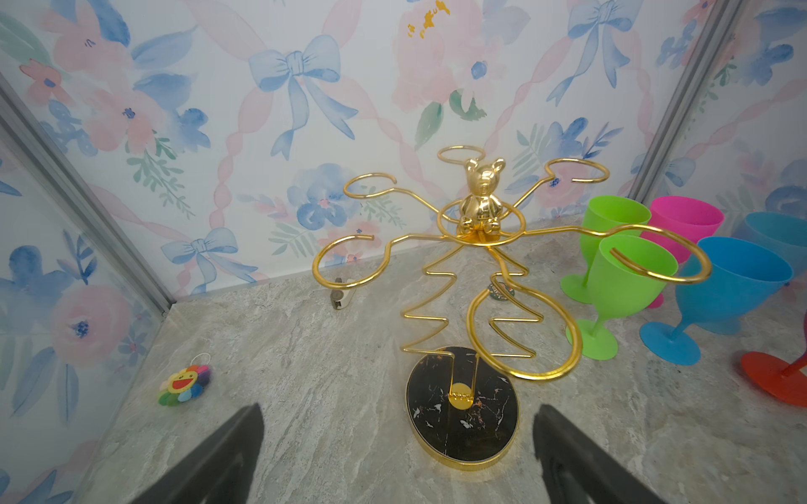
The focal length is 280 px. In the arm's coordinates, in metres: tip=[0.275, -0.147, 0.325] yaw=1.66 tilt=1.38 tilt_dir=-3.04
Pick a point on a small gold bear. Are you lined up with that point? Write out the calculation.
Small gold bear: at (480, 208)
Spot straight below the gripper: below the picture
Gap right in the picture: about 0.065 m
Gap up in the picture: about 0.145 m
Picture right, in the arm's axes = (cos(yaw), sin(yaw)) = (cos(1.66), sin(1.66)) = (-0.089, 0.996)
Picture up, in the arm's axes = (-sin(yaw), cos(yaw)) = (-0.996, -0.089)
Move = gap right * picture right + gap up * picture up = 0.065 * (-0.089, 0.996) + 0.145 * (-0.996, -0.089) = (-0.150, 0.052) m
Target = tip + move = (0.275, -0.147) + (-0.150, 0.052) = (0.125, -0.095) m
Distance to move = sqrt((-0.150)^2 + 0.052^2) = 0.159 m
Lined up (within 0.02 m)? 0.159 >= 0.02, so no
